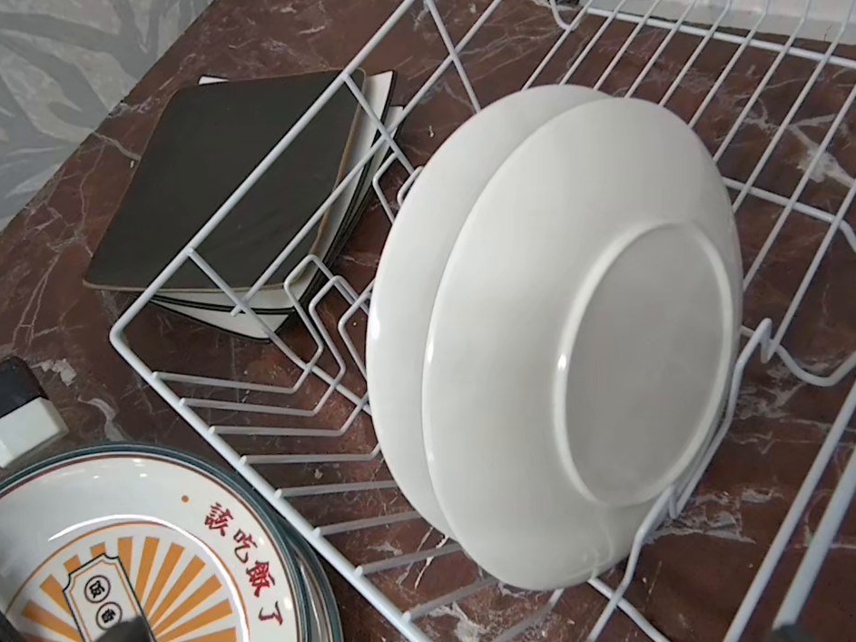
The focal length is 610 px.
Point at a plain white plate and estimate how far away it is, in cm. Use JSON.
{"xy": [581, 335], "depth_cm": 21.4}
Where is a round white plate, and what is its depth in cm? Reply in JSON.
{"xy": [121, 532], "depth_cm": 35.6}
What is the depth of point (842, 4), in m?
0.444
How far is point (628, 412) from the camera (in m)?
0.241
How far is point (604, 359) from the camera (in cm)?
22.6
